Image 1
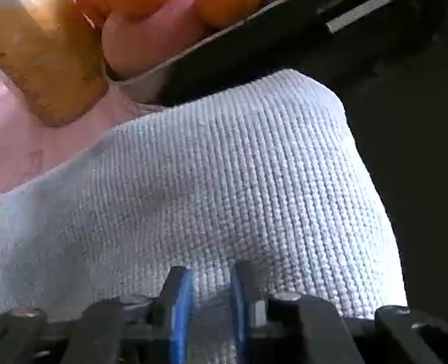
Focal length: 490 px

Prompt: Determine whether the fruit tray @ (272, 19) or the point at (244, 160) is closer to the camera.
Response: The point at (244, 160)

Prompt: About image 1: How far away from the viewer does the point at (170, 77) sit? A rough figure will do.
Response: Approx. 30 centimeters

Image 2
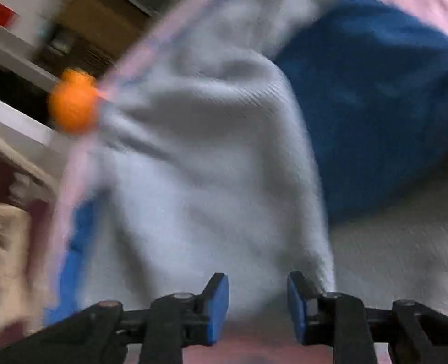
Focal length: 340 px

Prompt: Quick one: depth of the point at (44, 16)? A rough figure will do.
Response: Approx. 224 centimeters

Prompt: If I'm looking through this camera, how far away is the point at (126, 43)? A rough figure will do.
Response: Approx. 219 centimeters

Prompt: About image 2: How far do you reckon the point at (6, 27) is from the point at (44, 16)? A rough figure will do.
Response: Approx. 43 centimeters

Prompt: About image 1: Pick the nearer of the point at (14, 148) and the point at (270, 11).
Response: The point at (270, 11)

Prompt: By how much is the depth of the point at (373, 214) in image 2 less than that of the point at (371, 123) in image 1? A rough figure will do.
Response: 9 centimeters

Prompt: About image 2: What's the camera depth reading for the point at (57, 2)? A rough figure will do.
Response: Approx. 216 centimeters

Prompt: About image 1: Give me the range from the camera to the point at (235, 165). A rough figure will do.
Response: Approx. 17 centimeters

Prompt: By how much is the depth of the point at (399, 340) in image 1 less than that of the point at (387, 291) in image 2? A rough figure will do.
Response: 7 centimeters

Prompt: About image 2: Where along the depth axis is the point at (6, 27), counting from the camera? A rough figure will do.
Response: Approx. 228 centimeters

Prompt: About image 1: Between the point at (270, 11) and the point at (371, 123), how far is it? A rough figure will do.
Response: Approx. 9 centimeters

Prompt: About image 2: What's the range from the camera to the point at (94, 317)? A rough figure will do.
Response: Approx. 8 centimeters

